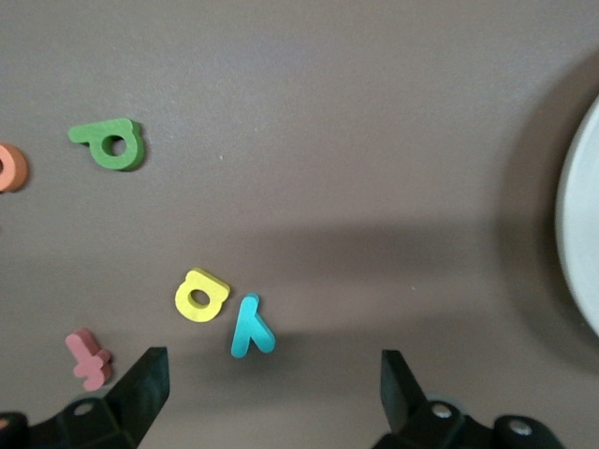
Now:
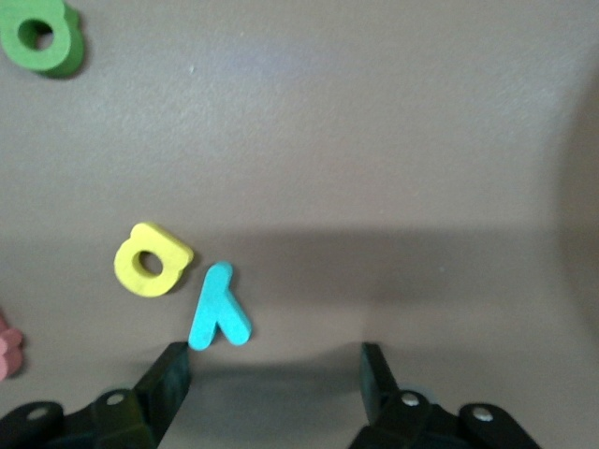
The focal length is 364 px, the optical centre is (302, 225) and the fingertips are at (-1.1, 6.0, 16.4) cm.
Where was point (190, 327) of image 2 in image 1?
[231, 342]
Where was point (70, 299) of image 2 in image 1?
[143, 326]
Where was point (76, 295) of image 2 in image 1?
[147, 323]
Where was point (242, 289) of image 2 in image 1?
[267, 312]
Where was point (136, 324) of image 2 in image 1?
[192, 341]
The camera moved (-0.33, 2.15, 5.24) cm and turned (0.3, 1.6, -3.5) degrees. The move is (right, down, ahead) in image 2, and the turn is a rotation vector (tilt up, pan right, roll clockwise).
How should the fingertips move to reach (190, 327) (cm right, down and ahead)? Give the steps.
Same point in image 1: (231, 342)
Lens distortion: small
Corrected for the turn = (231, 342) rotated by (-0.3, -1.6, 3.5) degrees = (213, 340)
Disparity in x = 213 - 190 = 23 px
Pixels from centre = 213 - 302 = -89 px
Depth = (focal length × move right - pixels from centre × move ahead) / disparity = (364 × (-0.33) - (-89) × 5.24) / 23 = (-120.12 - (-466.36)) / 23 = 346.24 / 23 = 15.1 cm
Right of the camera = (x - centre x) × depth / focal length = (190 - 302) × 15.1 / 364 = -4.6 cm
Down from the camera = (y - centre y) × depth / focal length = (327 - 225) × 15.1 / 364 = 4.2 cm
From the fingertips = (right, down, depth) - fingertips = (-4.6, 4.2, 15.1) - (-1.1, 6.0, 16.4) = (-3.5, -1.8, -1.3) cm
Would closing now pinch that exact spot? no
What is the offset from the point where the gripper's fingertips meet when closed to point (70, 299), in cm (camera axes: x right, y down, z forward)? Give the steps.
Same point in image 1: (143, 326)
Lens distortion: small
Corrected for the turn = (143, 326) rotated by (-0.3, -1.6, 3.5) degrees = (124, 319)
Disparity in x = 124 - 70 = 54 px
Pixels from centre = 124 - 302 = -178 px
Depth = (focal length × move right - pixels from centre × move ahead) / disparity = (364 × (-0.33) - (-178) × 5.24) / 54 = (-120.12 - (-932.72)) / 54 = 812.6 / 54 = 15.0 cm
Right of the camera = (x - centre x) × depth / focal length = (70 - 302) × 15.0 / 364 = -9.6 cm
Down from the camera = (y - centre y) × depth / focal length = (299 - 225) × 15.0 / 364 = 3.0 cm
From the fingertips = (right, down, depth) - fingertips = (-9.6, 3.0, 15.0) - (-1.1, 6.0, 16.4) = (-8.5, -3.0, -1.4) cm
Would closing now pinch that exact spot? no
